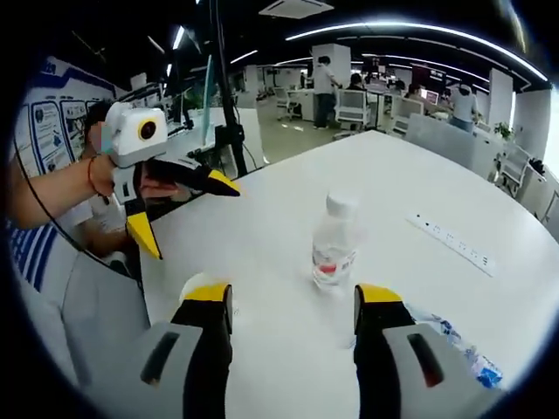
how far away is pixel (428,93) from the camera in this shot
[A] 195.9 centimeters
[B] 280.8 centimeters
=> A
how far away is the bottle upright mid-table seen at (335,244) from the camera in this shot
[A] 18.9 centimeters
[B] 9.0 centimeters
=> A
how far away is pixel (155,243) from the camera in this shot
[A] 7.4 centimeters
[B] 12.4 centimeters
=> B
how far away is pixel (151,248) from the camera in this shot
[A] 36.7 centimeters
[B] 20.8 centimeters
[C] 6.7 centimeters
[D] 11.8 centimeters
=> D
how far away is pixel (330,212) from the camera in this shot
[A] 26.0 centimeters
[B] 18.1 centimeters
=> B
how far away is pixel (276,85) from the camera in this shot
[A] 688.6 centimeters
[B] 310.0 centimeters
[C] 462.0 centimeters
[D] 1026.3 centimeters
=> C
